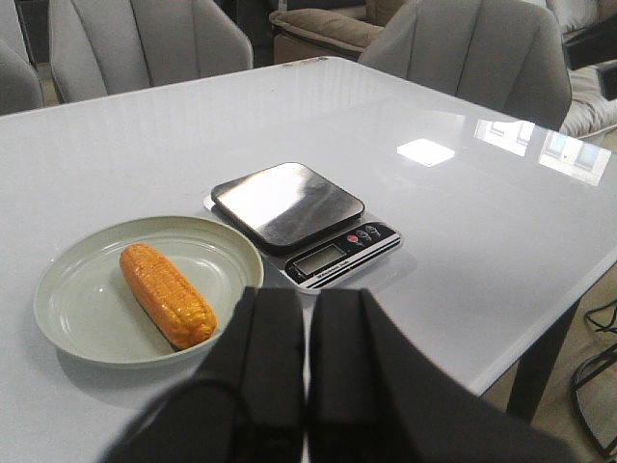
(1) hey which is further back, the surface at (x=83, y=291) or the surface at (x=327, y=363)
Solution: The farther one is the surface at (x=83, y=291).
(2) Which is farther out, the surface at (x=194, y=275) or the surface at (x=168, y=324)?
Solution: It's the surface at (x=194, y=275).
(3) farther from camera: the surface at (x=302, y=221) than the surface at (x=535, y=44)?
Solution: no
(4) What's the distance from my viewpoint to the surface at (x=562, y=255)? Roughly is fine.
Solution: About 549 millimeters.
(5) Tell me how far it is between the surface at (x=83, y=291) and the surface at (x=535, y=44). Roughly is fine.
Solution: It comes to 1013 millimeters.
